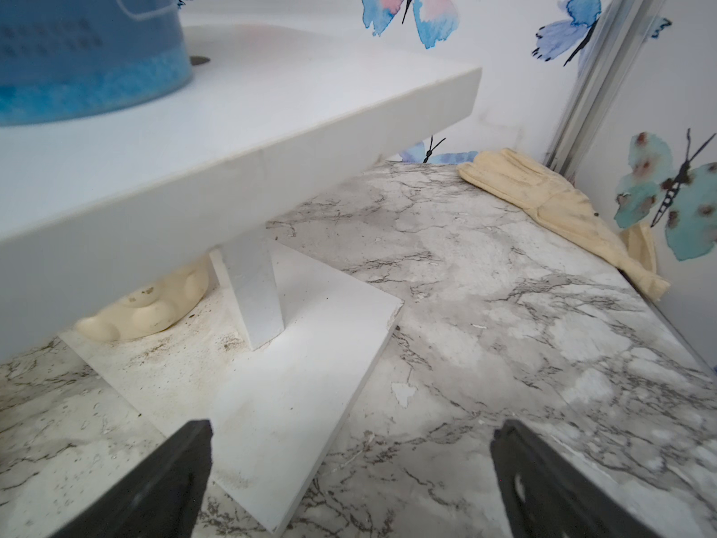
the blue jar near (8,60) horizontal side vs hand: left
